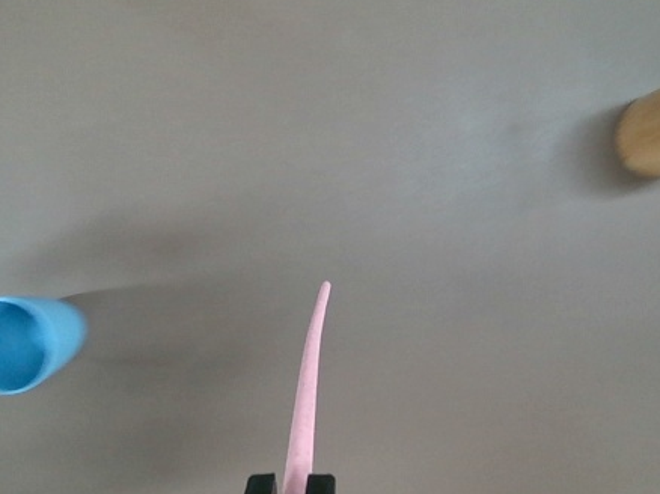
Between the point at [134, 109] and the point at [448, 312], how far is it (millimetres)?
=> 361 mm.
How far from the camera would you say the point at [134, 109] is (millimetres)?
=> 563 mm.
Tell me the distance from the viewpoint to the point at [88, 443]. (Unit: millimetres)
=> 562 mm.
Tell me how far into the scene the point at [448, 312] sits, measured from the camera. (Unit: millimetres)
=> 577 mm.
